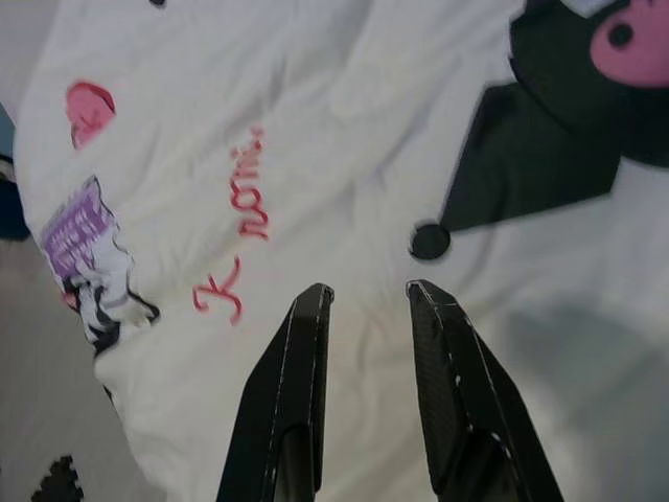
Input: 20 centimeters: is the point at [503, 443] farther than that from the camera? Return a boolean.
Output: false
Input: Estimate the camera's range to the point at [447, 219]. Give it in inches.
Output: about 7.3 inches
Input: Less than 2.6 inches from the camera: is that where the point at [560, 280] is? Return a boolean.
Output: false
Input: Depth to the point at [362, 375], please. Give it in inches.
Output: about 7.5 inches
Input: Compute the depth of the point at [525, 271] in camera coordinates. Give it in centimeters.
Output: about 16.6 centimeters
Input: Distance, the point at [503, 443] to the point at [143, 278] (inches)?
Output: about 11.5 inches
